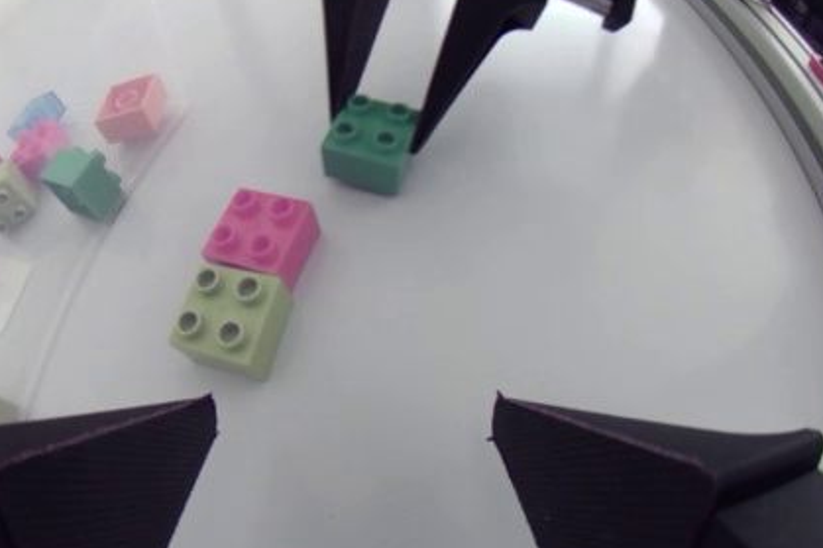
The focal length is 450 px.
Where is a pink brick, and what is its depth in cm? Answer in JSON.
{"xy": [264, 236], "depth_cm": 15.0}
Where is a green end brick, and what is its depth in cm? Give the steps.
Pixel: (368, 138)
Edges: (329, 133), (409, 153)
Span in pixels = sqrt((409 - 329)^2 + (153 - 133)^2) = 82 px
Physical span ≈ 3.1 cm
Depth = focal length * physical span / span in pixels = 450 * 3.1 / 82 = 17.0 cm
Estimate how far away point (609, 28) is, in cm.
13.1
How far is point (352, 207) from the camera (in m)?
0.178
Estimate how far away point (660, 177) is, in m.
0.167
